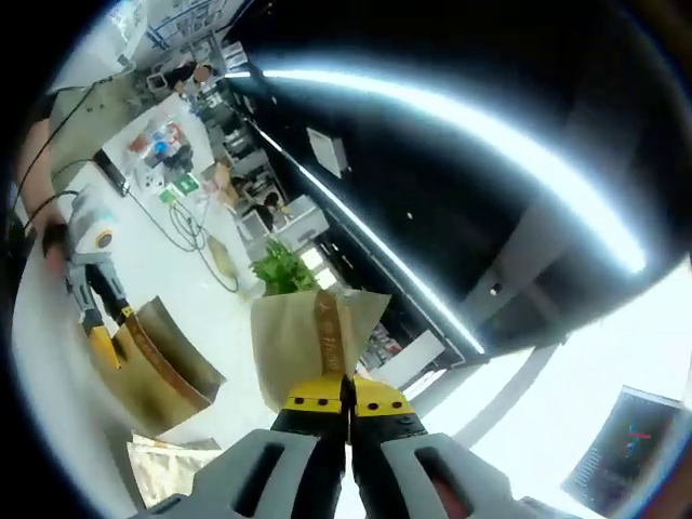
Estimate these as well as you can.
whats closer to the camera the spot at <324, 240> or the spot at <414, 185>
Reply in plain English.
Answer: Comparing the spot at <324, 240> with the spot at <414, 185>, the nearer to the camera is the spot at <414, 185>.
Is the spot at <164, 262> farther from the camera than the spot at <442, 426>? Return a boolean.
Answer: false
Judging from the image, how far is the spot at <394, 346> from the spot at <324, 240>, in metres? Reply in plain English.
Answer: Measured in 3D, the distance from the spot at <394, 346> to the spot at <324, 240> is 3.65 meters.
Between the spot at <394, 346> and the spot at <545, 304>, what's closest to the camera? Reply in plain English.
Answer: Of the spot at <394, 346> and the spot at <545, 304>, the lower depth value goes to the spot at <545, 304>.
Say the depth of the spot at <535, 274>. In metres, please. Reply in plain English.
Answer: The range from the camera to the spot at <535, 274> is 2.10 meters.
